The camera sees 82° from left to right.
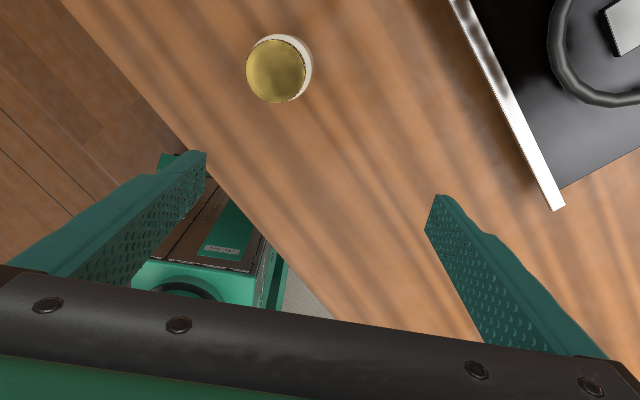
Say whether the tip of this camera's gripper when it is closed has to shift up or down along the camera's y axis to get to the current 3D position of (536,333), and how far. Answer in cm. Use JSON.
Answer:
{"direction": "down", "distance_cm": 4.4}

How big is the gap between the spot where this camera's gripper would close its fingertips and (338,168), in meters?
0.324

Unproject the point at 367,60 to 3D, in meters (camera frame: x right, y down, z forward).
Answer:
(0.061, -0.179, 0.469)

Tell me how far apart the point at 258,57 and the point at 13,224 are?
191.0 cm

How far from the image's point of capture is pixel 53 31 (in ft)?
4.326

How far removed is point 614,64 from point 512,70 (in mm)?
120

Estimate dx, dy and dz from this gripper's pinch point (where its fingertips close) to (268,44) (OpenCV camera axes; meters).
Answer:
(-0.039, -0.114, 0.070)

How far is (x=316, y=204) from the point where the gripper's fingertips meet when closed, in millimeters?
344

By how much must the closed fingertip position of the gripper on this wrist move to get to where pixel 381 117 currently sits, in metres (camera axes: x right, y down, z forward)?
(0.084, -0.108, 0.290)

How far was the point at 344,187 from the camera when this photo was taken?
540 millimetres

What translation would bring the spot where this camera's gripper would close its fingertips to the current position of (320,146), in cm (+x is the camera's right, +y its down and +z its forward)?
(0.1, -7.1, 30.7)

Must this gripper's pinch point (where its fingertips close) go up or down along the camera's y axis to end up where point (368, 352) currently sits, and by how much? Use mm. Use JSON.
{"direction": "down", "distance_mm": 34}

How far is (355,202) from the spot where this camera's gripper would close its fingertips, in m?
0.346

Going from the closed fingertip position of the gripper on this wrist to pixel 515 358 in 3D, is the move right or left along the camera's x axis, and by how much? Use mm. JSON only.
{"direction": "right", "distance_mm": 42}

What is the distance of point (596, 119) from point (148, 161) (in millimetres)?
1493

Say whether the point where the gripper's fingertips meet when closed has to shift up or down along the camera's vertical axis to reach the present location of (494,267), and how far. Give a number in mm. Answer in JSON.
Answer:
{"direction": "down", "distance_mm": 30}

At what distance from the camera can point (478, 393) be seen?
67mm

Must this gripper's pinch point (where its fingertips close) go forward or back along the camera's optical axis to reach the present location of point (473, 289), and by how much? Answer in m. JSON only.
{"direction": "back", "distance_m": 0.061}

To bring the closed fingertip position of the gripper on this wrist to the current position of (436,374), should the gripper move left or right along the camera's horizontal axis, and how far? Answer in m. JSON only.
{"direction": "right", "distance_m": 0.022}

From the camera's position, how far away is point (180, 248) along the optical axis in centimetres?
83.7
